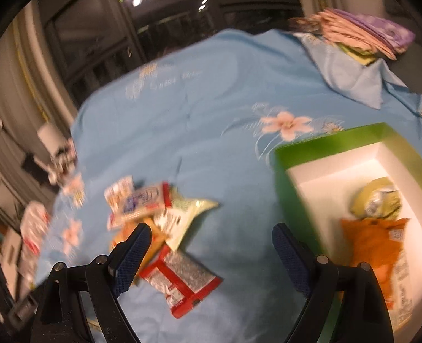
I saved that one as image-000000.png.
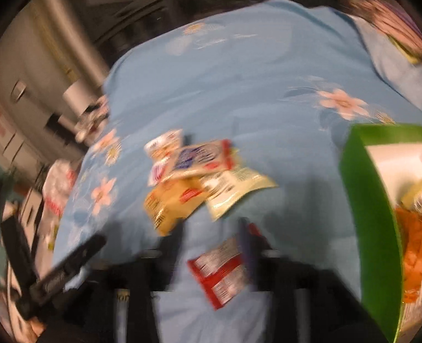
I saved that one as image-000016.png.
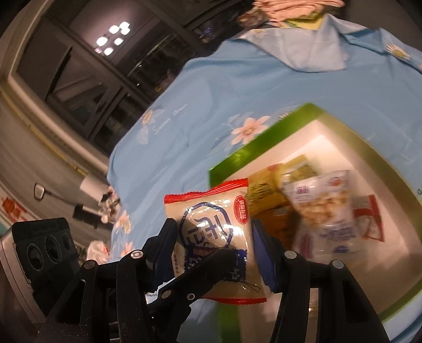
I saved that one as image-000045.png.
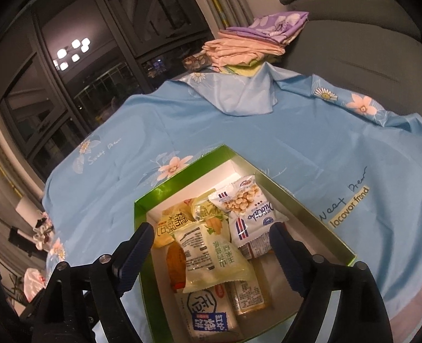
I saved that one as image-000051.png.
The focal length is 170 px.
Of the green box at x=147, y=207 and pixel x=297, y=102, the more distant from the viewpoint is pixel x=297, y=102.
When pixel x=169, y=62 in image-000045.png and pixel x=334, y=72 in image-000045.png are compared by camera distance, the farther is pixel x=169, y=62 in image-000045.png.
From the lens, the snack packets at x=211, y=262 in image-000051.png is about 6.4 in away.
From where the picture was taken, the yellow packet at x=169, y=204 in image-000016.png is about 7.5 in away.
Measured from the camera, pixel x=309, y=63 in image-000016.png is 13.2 in away.
